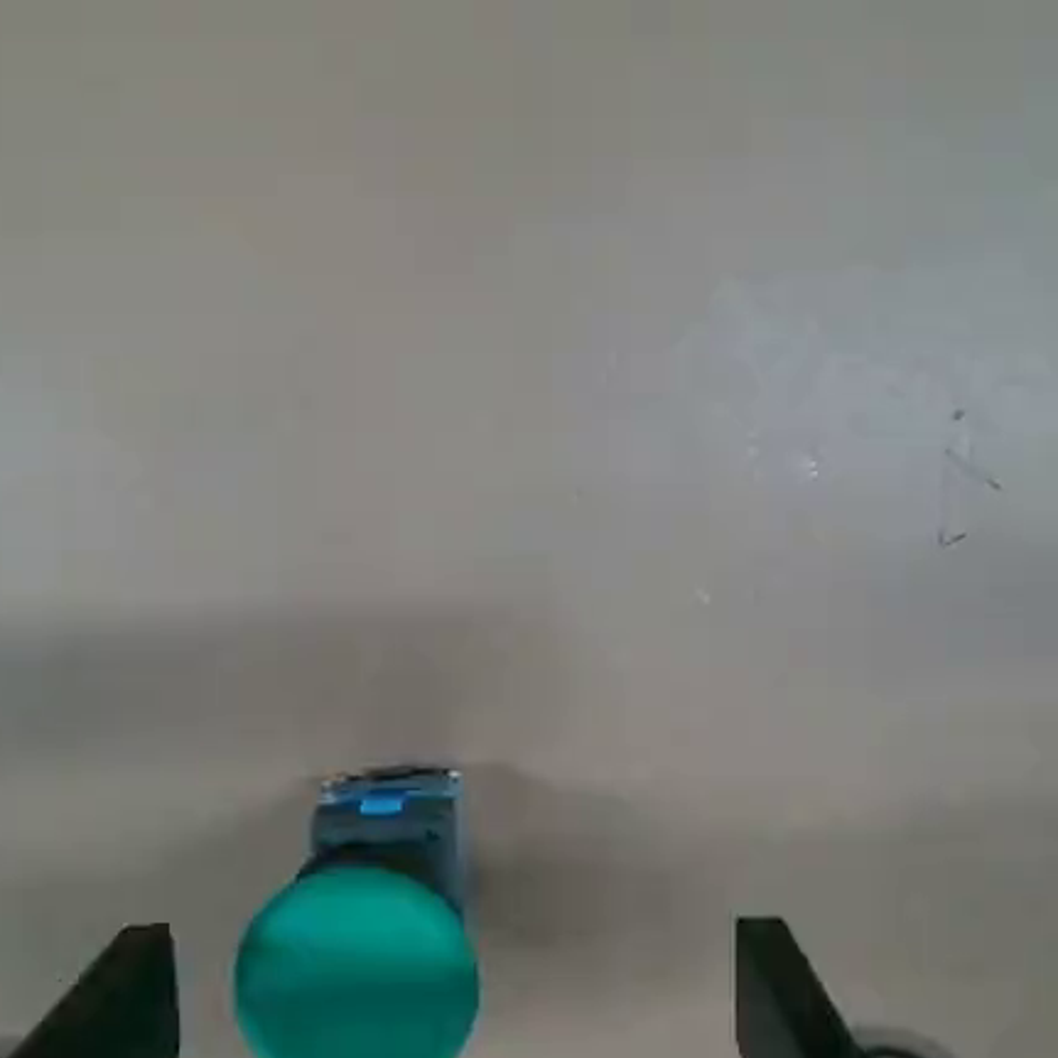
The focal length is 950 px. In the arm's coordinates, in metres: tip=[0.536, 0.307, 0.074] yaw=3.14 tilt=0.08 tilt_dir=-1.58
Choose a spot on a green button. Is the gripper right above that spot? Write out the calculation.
Green button: at (357, 968)
Where the gripper would land: (463, 926)
Gap right in the image ≈ -0.016 m
Gap up in the image ≈ -0.005 m
Image right, in the arm's axes = (cos(yaw), sin(yaw)) = (cos(3.14), sin(3.14)) = (-1.000, 0.002)
Image up, in the arm's axes = (-sin(yaw), cos(yaw)) = (-0.002, -1.000)
Move = gap right · image right + gap up · image up = -0.016 · (-1.000, 0.002) + (-0.005) · (-0.002, -1.000) = (0.016, 0.005) m
Goal = tip + move = (0.536, 0.307) + (0.016, 0.005) = (0.552, 0.312) m
Length of the move = √(0.016² + 0.005²) = 0.017 m
Lined up (within 0.02 m)? 0.017 < 0.02, so yes
